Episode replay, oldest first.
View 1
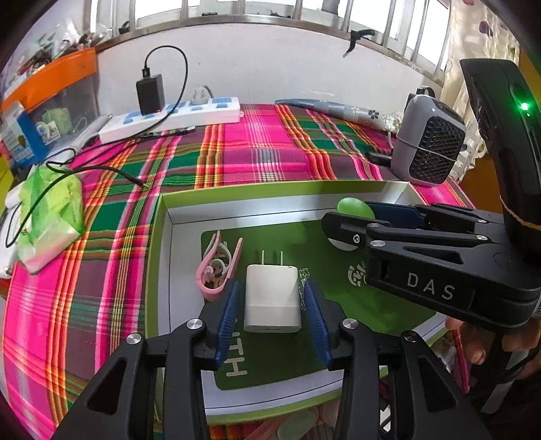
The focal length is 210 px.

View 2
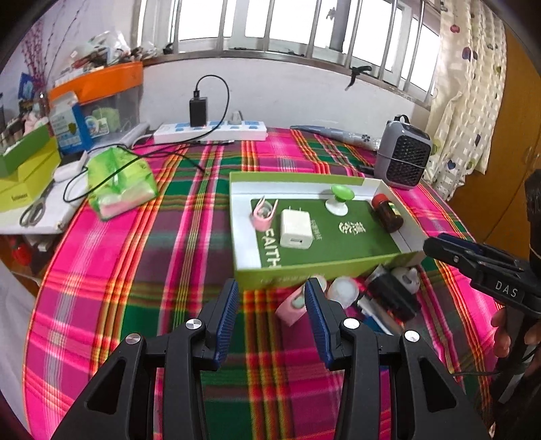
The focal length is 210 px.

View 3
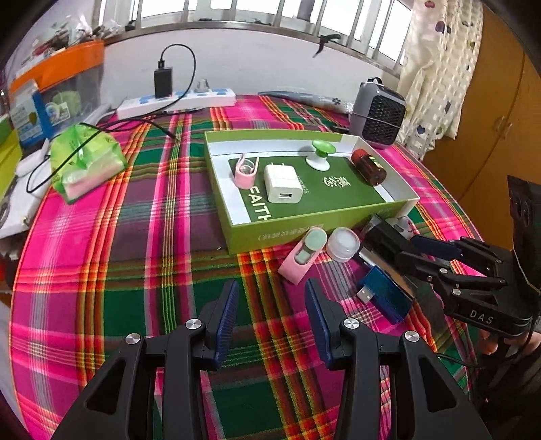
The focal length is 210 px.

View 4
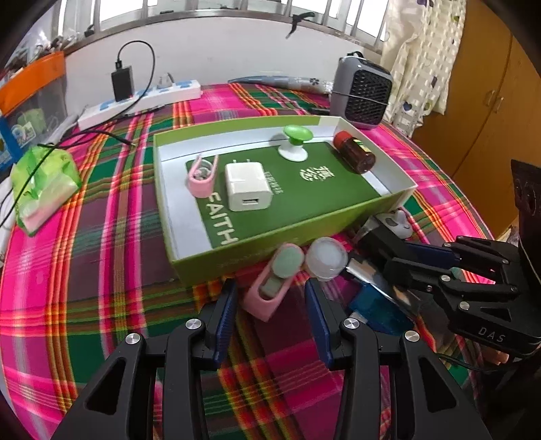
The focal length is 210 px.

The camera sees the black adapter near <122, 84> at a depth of 24 cm.
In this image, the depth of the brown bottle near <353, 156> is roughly 22 cm.
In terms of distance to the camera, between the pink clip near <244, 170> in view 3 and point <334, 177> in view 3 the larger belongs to point <334, 177> in view 3.
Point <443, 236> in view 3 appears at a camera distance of 23 cm.
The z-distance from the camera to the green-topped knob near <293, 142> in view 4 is 21 cm.
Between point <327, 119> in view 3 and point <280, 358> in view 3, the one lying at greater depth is point <327, 119> in view 3.
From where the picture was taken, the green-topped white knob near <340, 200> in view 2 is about 26 cm away.
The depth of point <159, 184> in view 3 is 20 cm.
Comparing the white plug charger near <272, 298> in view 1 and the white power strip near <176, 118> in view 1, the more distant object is the white power strip.
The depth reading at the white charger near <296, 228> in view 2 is 21 cm.
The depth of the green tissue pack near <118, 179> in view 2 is 21 cm.
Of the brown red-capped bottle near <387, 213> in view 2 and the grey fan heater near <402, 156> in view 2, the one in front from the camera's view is the brown red-capped bottle.
